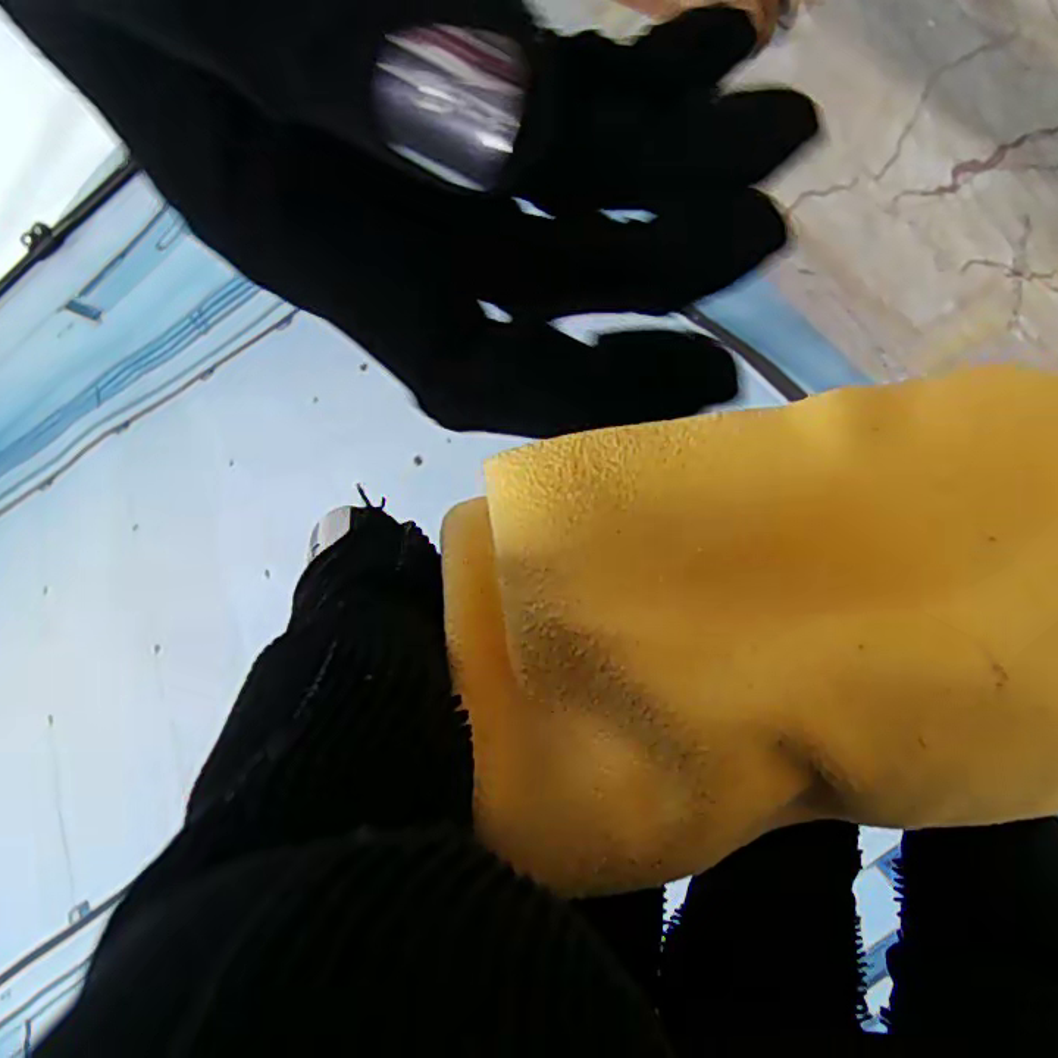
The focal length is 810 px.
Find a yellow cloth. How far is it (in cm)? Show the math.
Pixel: (823, 607)
Opposite edges: (784, 407), (854, 818)
Apparent size = √((854 - 784)² + (818 - 407)²) = 417 px
Real size ≈ 4.1 cm
Distance from the camera = focal length × real size / apparent size = 810 × 4.1 / 417 = 8.0 cm
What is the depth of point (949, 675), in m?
0.07
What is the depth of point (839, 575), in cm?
7.6
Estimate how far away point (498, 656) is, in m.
0.08
